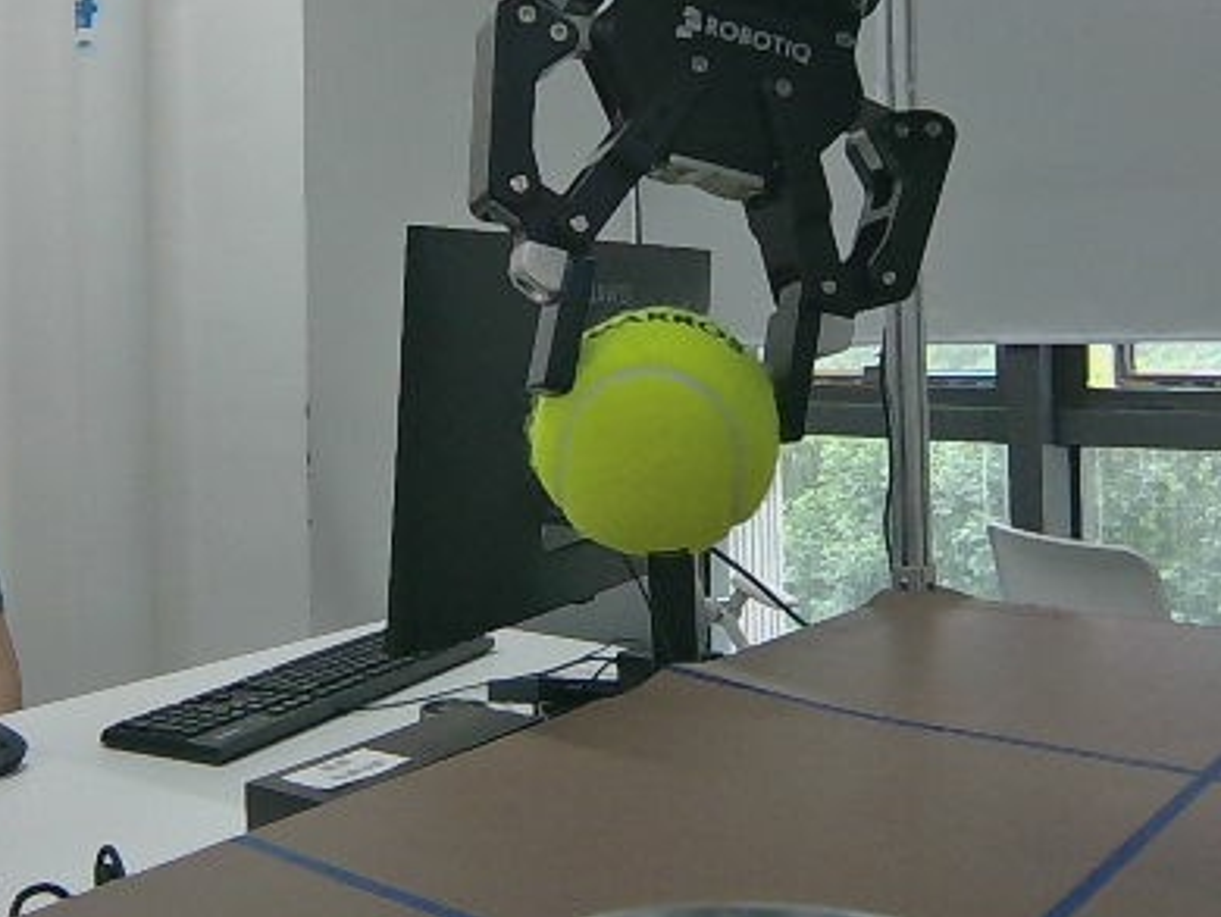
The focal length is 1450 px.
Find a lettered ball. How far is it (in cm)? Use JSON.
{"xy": [655, 455], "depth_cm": 34.3}
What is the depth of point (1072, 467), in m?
2.821
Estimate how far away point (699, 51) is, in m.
0.373
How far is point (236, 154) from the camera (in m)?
2.551
